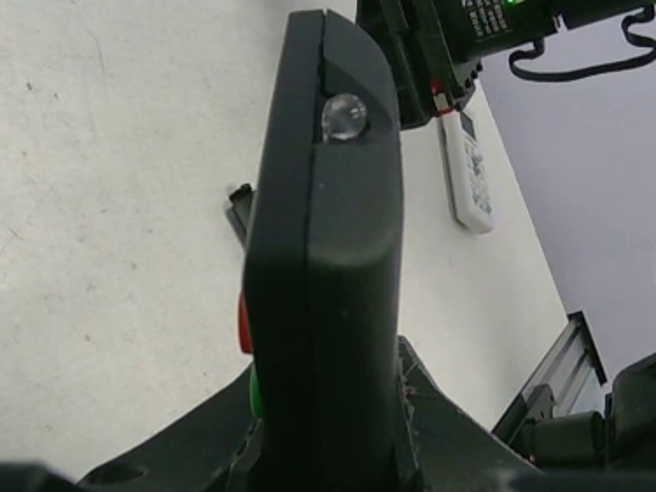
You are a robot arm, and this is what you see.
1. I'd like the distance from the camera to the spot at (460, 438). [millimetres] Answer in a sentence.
The range from the camera to the spot at (460, 438) is 85 mm.
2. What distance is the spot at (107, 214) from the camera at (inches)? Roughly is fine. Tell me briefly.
The spot at (107, 214) sits 11 in from the camera.
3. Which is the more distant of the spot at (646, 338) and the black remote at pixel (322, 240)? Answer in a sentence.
Of the pair the spot at (646, 338) and the black remote at pixel (322, 240), the one farther out is the spot at (646, 338).
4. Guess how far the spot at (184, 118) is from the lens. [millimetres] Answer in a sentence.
From where the picture was taken, the spot at (184, 118) is about 343 mm away.
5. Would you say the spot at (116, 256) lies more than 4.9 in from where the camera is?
yes
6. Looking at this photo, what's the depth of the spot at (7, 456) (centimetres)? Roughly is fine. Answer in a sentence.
The spot at (7, 456) has a depth from the camera of 22 cm.
